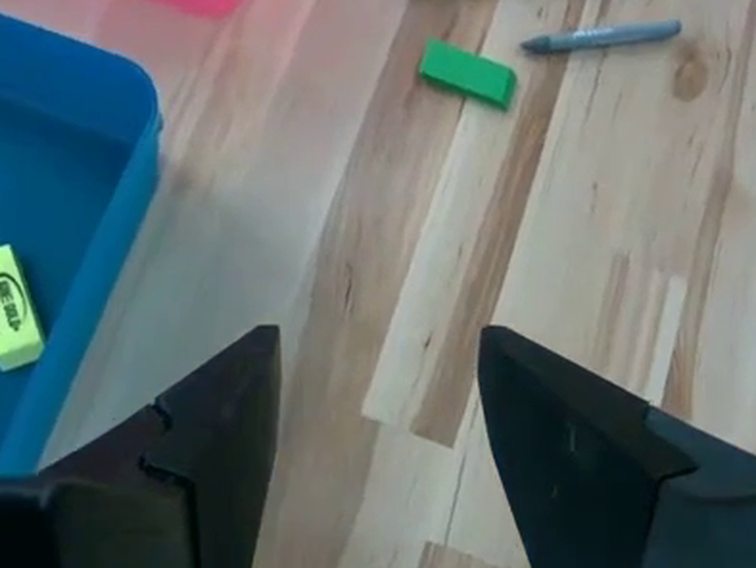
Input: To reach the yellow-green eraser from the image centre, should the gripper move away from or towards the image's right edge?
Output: Away from.
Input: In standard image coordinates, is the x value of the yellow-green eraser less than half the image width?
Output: Yes.
